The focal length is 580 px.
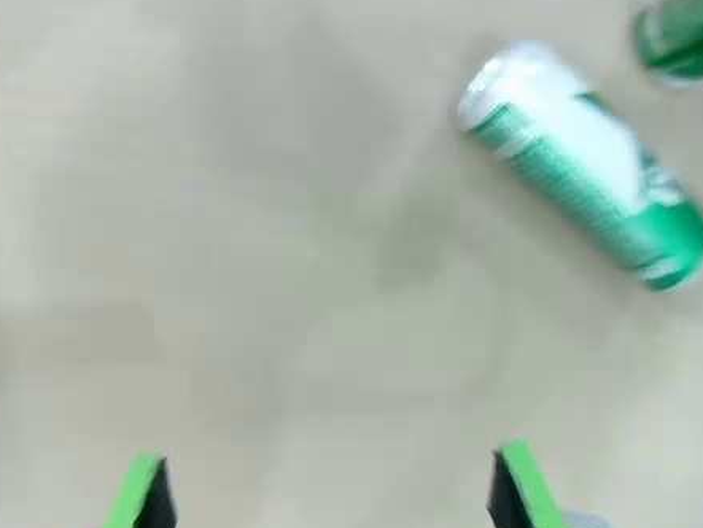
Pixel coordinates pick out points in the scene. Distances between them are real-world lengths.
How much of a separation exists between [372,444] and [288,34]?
0.188 meters

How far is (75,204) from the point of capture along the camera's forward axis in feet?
0.724

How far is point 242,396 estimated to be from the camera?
0.236 m

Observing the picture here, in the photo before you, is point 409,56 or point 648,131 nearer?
point 409,56

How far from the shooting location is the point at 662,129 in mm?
296

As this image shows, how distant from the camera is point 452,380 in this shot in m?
0.260

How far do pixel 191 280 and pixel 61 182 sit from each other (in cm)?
7.0

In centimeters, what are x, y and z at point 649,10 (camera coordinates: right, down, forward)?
(17.1, -14.8, 27.9)

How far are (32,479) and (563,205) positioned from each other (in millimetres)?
267

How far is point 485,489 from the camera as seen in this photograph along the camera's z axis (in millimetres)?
264

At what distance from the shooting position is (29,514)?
211mm

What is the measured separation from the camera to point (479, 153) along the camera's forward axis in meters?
0.266

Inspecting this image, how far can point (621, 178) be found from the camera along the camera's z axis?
230mm

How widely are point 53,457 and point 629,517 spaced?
30.8 centimetres

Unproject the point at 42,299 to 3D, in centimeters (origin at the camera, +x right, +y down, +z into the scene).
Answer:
(-12.8, 1.3, 21.6)

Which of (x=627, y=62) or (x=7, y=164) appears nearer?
(x=7, y=164)

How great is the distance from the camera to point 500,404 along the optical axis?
266 mm

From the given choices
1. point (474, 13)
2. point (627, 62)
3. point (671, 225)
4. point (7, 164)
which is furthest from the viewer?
point (627, 62)

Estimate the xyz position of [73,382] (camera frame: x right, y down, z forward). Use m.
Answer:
(-0.116, 0.048, 0.219)

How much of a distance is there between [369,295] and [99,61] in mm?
157

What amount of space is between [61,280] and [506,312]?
0.200 m

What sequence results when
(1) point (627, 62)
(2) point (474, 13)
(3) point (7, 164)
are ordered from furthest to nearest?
(1) point (627, 62)
(2) point (474, 13)
(3) point (7, 164)

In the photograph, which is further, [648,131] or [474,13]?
[648,131]
